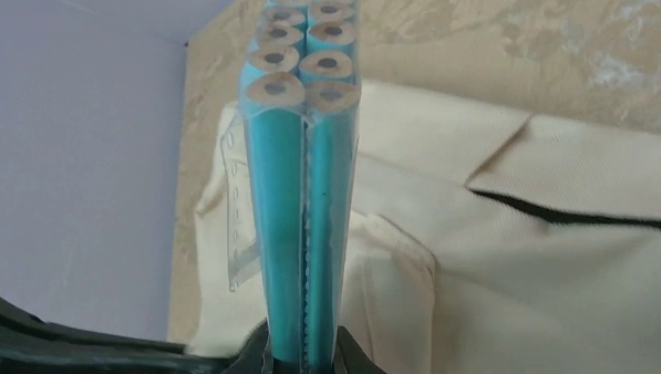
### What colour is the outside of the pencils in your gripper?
The pencils are turquoise blue on the outside.

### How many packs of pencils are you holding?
One pack

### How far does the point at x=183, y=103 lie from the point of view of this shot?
708 mm

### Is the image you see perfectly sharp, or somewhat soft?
The image is somewhat soft and slightly blurry rather than perfectly sharp.

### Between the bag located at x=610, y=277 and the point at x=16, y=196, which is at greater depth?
the point at x=16, y=196

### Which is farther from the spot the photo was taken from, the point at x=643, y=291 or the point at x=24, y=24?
the point at x=24, y=24

